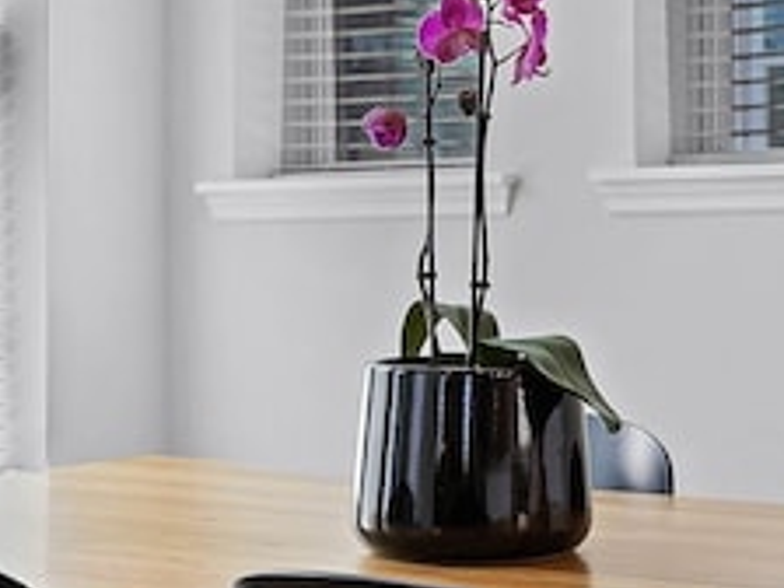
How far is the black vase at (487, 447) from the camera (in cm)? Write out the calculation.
Endpoints: (354, 459), (588, 459)
Actual span ≈ 20.7 cm
Span in pixels = 588 − 354 = 234 px
Focal length ≈ 2100 px
Depth = focal length × actual span / span in pixels = 2100 × 20.7 / 234 = 185.8 cm
